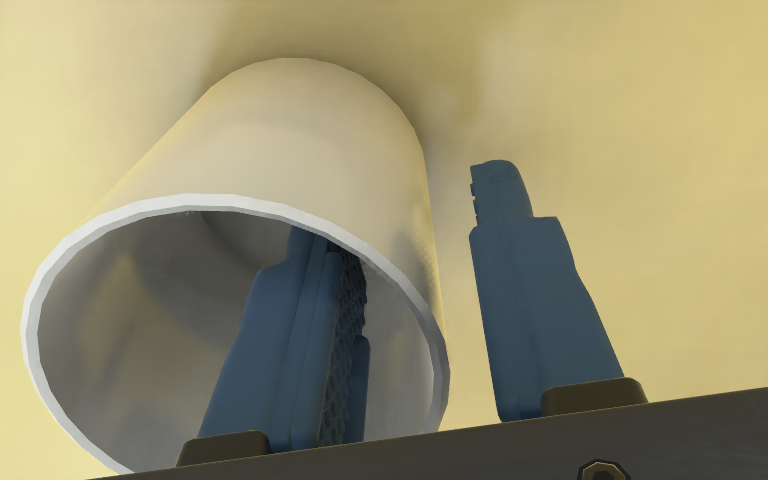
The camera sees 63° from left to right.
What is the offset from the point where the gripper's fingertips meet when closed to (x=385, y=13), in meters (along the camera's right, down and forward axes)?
(-0.007, -0.058, 0.014)

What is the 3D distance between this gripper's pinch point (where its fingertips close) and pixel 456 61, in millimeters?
52

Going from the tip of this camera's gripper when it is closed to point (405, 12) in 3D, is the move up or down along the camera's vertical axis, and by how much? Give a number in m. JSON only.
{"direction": "up", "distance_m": 0.058}

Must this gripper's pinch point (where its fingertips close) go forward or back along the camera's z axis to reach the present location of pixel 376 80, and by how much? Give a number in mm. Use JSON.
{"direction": "forward", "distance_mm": 23}

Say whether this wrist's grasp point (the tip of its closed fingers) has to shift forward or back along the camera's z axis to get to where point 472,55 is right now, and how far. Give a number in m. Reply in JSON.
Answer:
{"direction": "forward", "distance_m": 0.019}

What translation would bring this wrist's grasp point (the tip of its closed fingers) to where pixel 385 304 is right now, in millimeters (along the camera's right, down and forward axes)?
(-7, 21, 25)

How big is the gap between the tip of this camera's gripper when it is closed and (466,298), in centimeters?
6.9

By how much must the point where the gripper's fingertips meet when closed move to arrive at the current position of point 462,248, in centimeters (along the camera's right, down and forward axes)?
(1.8, 0.6, 5.1)

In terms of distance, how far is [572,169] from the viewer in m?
0.189

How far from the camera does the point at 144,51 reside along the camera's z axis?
0.174 m

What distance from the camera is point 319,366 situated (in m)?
0.098

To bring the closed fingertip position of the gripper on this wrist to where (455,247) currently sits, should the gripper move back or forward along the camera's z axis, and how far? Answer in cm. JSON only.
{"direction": "forward", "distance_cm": 5.1}

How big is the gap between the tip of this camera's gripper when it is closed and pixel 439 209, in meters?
0.045

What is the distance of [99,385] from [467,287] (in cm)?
12.0

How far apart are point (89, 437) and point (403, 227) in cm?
7.8

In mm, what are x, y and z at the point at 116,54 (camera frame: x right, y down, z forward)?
(-75, -52, 175)

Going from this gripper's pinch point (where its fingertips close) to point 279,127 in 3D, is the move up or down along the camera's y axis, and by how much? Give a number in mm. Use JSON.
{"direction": "up", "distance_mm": 19}

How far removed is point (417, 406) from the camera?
0.130 meters

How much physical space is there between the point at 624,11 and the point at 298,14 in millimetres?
87

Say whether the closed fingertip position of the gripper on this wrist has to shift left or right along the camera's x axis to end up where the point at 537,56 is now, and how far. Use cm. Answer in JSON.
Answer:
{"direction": "right", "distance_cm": 3.5}
